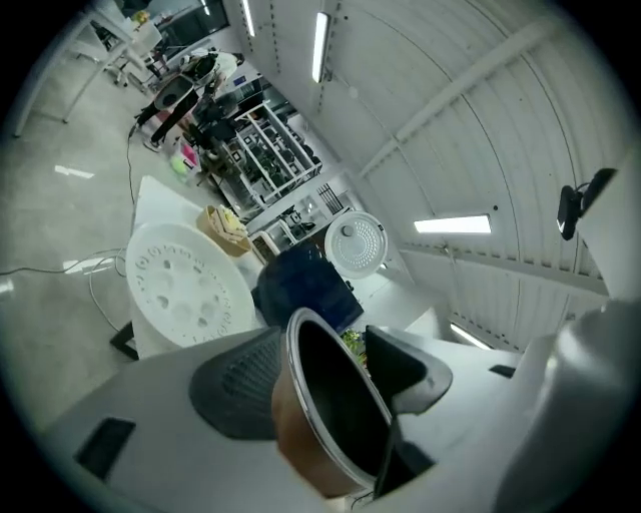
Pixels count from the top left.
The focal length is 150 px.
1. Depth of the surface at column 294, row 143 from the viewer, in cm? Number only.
252.6
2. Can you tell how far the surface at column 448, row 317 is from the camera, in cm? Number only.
314.8
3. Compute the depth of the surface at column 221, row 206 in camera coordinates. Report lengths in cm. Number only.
34.4
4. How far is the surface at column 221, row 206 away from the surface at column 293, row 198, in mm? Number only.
2937
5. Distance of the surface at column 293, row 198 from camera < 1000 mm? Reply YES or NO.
NO
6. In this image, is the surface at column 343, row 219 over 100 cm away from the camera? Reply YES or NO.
NO
